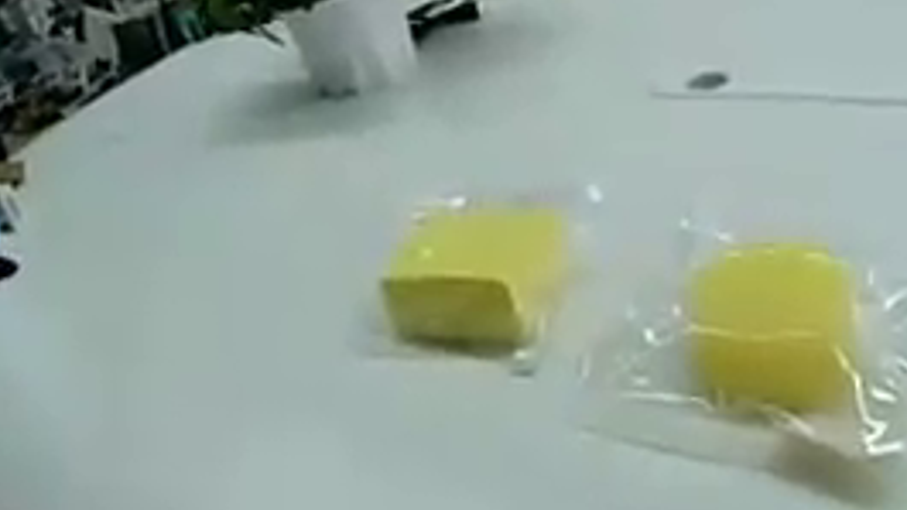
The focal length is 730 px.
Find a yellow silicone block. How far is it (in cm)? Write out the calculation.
Position in the image: (480, 272)
Edge pixels: (385, 275), (563, 275)
Span in the image = 563 - 385 = 178 px
Physical span ~ 9.8 cm
Depth = focal length * physical span / span in the image = 730 * 9.8 / 178 = 40.2 cm
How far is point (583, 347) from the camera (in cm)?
36.7
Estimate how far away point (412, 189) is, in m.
0.588
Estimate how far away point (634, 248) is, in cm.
42.5
